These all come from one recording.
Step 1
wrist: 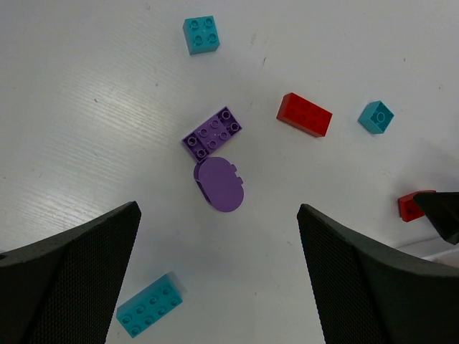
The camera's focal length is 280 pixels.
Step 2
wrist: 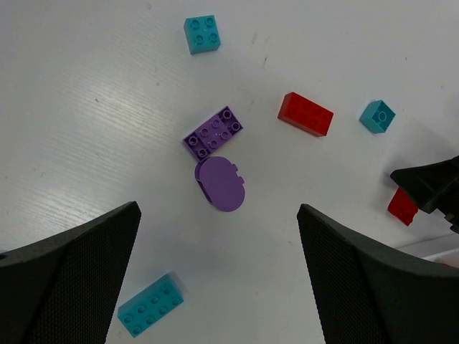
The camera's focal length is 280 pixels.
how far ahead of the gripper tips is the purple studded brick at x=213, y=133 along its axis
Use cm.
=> approx. 14.6 cm
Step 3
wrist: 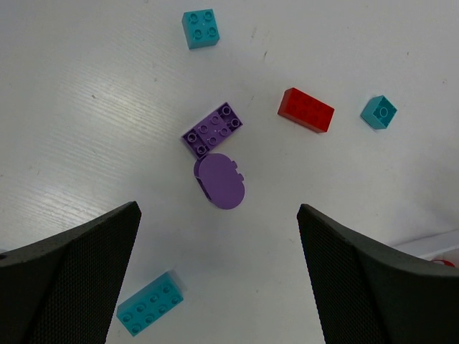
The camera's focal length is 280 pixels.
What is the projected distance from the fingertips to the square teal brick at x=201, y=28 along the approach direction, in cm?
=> approx. 21.9 cm
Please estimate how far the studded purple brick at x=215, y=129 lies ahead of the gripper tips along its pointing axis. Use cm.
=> approx. 14.7 cm
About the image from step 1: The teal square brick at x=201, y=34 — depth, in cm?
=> approx. 29.6 cm
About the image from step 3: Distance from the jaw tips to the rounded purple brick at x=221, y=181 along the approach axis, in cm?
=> approx. 10.1 cm
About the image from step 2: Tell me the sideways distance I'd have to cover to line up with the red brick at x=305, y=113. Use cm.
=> right: 9.6 cm
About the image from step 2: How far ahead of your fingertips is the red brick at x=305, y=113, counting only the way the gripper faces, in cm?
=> approx. 19.0 cm
